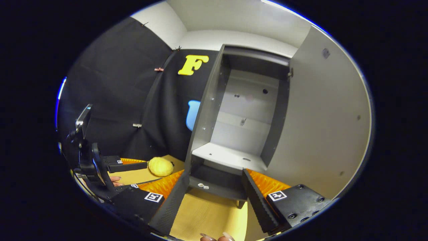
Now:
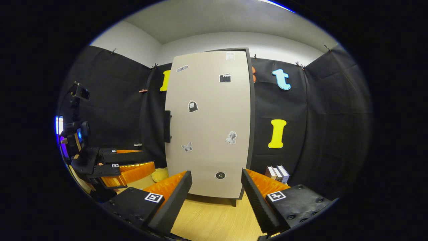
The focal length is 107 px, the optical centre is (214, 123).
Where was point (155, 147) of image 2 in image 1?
[155, 132]
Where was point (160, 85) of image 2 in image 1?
[179, 68]
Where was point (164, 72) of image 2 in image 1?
[187, 56]
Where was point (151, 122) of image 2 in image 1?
[159, 104]
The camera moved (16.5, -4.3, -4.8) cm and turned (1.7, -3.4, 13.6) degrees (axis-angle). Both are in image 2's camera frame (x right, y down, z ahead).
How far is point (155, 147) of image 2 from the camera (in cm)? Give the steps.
Match in image 1: (155, 132)
Lens distortion: too large to triangulate
Estimated depth ~ 102.9 cm
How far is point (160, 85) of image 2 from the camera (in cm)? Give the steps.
Match in image 1: (179, 68)
Lens distortion: too large to triangulate
Estimated depth ~ 99.9 cm
